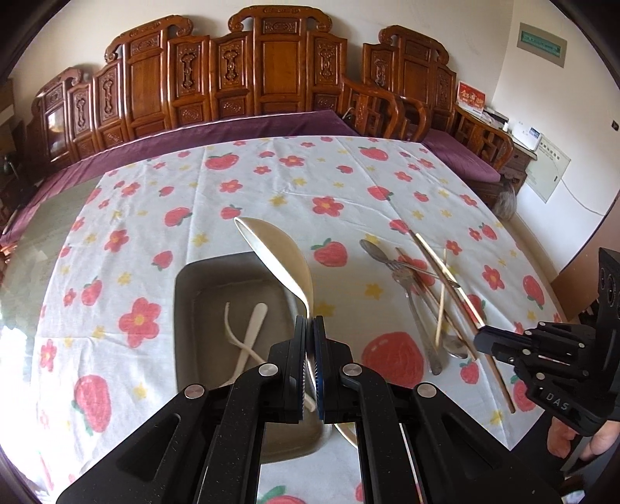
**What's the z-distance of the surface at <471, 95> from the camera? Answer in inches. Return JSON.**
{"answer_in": 42.0}

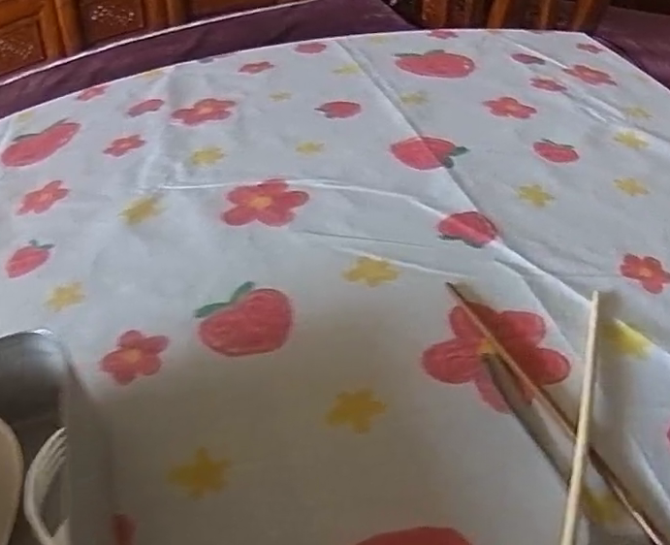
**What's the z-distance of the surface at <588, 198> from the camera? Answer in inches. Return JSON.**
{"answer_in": 15.2}

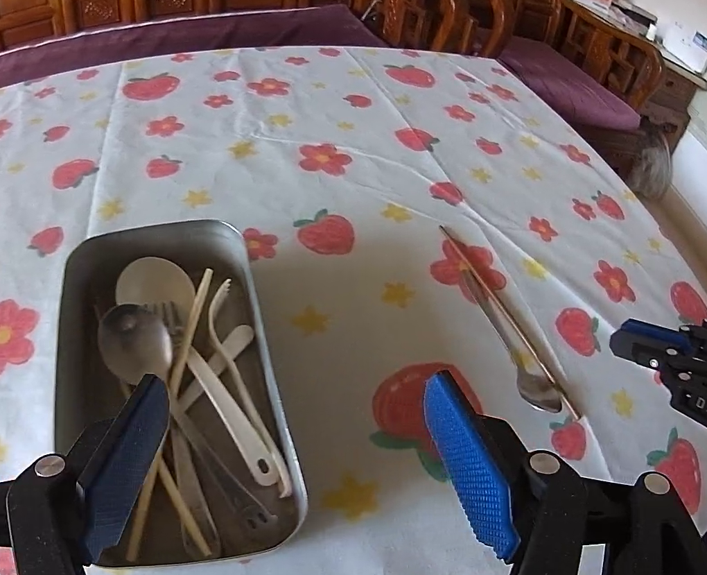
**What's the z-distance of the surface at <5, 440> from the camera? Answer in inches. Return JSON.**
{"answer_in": 7.8}

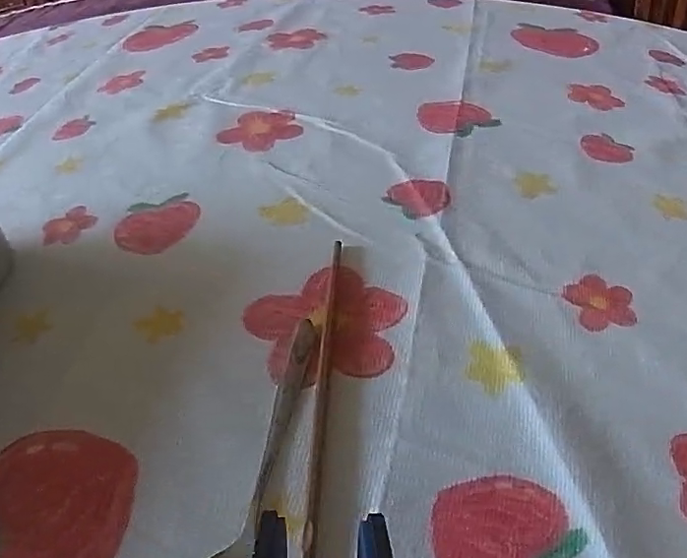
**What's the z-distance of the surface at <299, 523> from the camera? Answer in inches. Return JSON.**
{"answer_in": 7.6}

